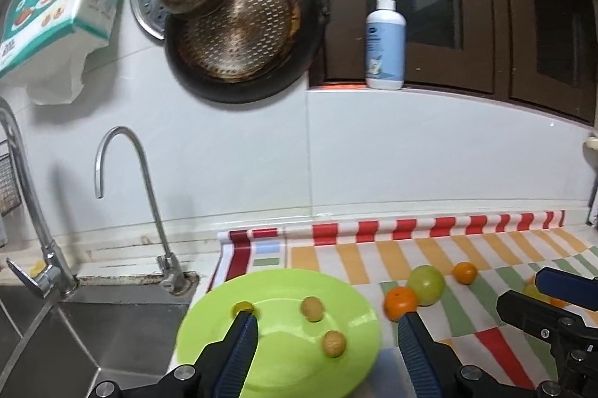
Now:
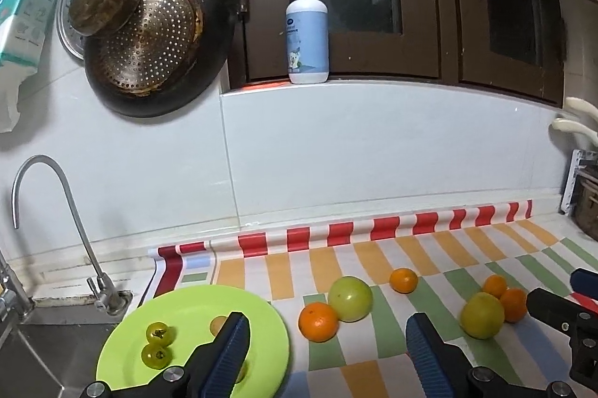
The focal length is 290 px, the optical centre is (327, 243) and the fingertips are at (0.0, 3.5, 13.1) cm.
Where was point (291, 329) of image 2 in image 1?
[376, 311]
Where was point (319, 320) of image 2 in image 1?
[404, 301]
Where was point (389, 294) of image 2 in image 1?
[453, 284]
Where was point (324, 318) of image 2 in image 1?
[408, 300]
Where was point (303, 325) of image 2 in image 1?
[389, 306]
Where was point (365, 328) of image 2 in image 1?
[436, 312]
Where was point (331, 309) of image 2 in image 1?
[413, 293]
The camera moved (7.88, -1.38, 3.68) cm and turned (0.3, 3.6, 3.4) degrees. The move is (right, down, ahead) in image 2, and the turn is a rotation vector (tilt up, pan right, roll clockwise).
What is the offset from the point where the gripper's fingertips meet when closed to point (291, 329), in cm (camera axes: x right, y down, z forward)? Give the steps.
In image 1: (376, 311)
Lens distortion: small
With the camera's turn undone = (376, 311) rotated by (-0.3, -3.6, -3.4) degrees = (361, 310)
Shift in x = 361 - 291 = 70 px
Pixels from centre = 361 - 327 = 34 px
Depth = (focal length * move right - pixels from centre * move ahead) / shift = (290 * 7.88 - 34 * 3.68) / 70 = (2285.2 - 125.12) / 70 = 2160.08 / 70 = 30.9 cm
Right of the camera: about -4.0 cm
Down from the camera: about 9.6 cm
Offset = (right, down, depth) - fingertips = (-4.0, 9.6, 30.9) - (0.0, 3.5, 13.1) = (-4.0, 6.1, 17.8) cm
Would closing now pinch that exact spot? no
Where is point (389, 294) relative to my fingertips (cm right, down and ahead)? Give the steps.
In image 1: (453, 284)
Lens distortion: too large to triangulate
Depth by eye: about 35.6 cm
Right of the camera: about 7.8 cm
Down from the camera: about 6.5 cm
Offset = (right, down, depth) - fingertips = (7.8, 6.5, 35.6) - (0.0, 3.5, 13.1) = (7.8, 3.0, 22.5) cm
Would closing now pinch that exact spot? no
